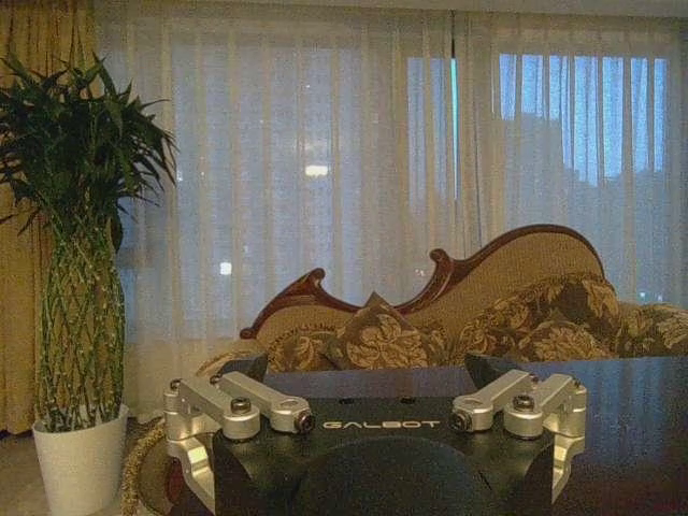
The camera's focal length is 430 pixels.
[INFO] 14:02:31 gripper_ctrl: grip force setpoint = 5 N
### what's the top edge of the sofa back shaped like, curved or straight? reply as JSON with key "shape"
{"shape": "curved"}

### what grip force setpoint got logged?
The logged grip force setpoint was 5 N.

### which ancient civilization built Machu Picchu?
The Inca

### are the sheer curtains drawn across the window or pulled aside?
The sheer curtains are drawn across the window.

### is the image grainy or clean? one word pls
Grainy

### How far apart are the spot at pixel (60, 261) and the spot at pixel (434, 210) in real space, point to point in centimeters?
194cm

